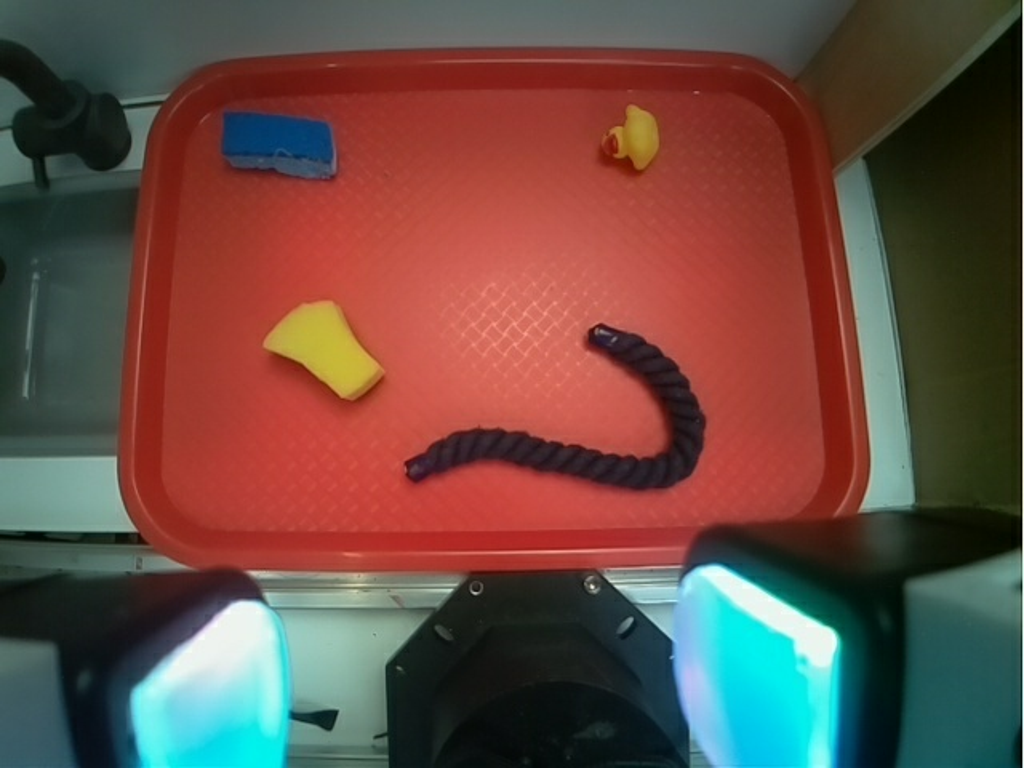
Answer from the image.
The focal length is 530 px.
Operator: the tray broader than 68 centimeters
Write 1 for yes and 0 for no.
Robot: 0
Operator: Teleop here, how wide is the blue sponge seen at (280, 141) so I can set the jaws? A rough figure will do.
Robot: About 3 centimeters.
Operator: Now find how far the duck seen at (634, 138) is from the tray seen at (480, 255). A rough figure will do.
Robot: About 11 centimeters.
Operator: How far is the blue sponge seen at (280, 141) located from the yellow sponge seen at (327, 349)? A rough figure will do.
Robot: About 13 centimeters.
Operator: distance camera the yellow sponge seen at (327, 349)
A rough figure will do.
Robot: About 27 centimeters.
